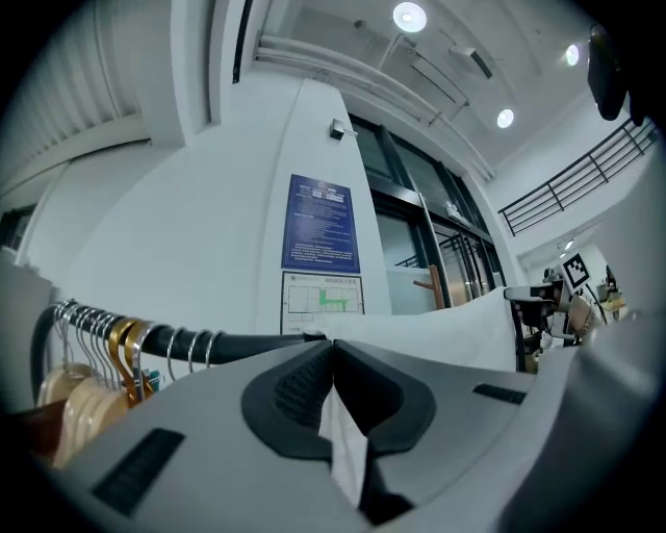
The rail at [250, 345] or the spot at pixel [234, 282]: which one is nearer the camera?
the rail at [250, 345]

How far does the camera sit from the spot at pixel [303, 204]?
0.624 meters

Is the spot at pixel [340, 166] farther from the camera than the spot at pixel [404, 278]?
no

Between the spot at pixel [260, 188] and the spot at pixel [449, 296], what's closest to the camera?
the spot at pixel [260, 188]

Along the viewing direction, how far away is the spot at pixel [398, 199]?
1.369 meters

